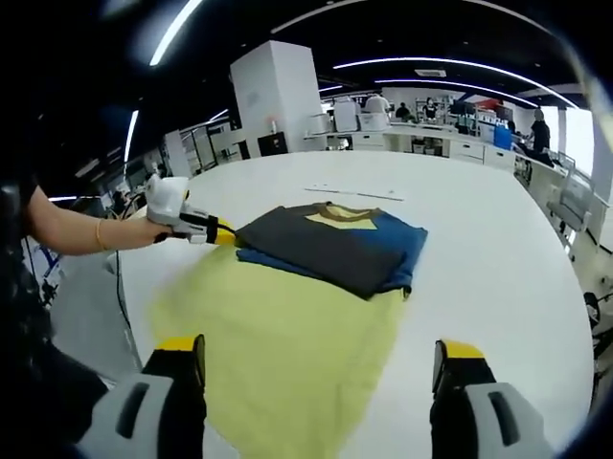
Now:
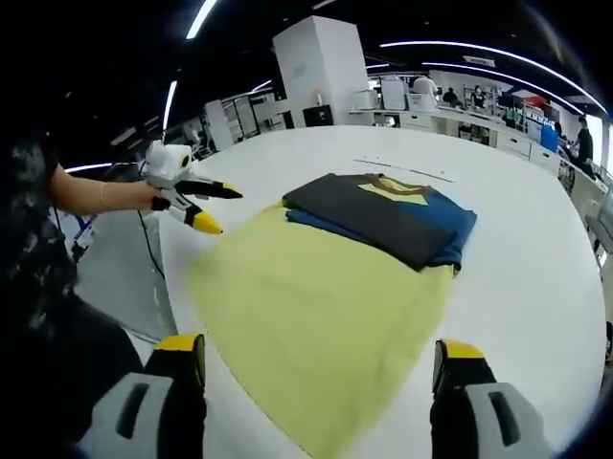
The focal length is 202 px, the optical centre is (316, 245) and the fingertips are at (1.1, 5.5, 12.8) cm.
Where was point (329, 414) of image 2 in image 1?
[294, 446]
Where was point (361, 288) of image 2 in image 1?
[311, 323]
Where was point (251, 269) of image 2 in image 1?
[207, 312]
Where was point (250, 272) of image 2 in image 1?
[206, 315]
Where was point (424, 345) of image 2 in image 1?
[379, 374]
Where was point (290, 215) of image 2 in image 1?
[240, 255]
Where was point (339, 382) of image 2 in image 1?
[299, 416]
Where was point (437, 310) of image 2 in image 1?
[389, 336]
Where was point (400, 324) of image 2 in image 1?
[354, 355]
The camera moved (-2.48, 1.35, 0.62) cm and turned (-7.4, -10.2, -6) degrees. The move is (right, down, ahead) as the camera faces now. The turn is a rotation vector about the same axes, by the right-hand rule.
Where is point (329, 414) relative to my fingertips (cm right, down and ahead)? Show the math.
In image 1: (294, 446)
Lens distortion: too large to triangulate
Depth ≈ 12.3 cm
Right of the camera ≈ 1.1 cm
Down from the camera ≈ 13.9 cm
From the fingertips = (right, down, depth) − fingertips = (1.1, 13.9, 12.3) − (1.1, 5.5, 12.8) = (0.0, 8.4, -0.5) cm
Is that point where the fingertips would close? no
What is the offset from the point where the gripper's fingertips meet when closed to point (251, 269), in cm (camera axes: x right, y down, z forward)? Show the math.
In image 1: (207, 312)
Lens distortion: too large to triangulate
Depth ≈ 27.8 cm
Right of the camera ≈ -9.3 cm
Down from the camera ≈ 3.3 cm
From the fingertips = (right, down, depth) − fingertips = (-9.3, 3.3, 27.8) − (1.1, 5.5, 12.8) = (-10.4, -2.2, 15.0) cm
Is that point where the fingertips would close? no
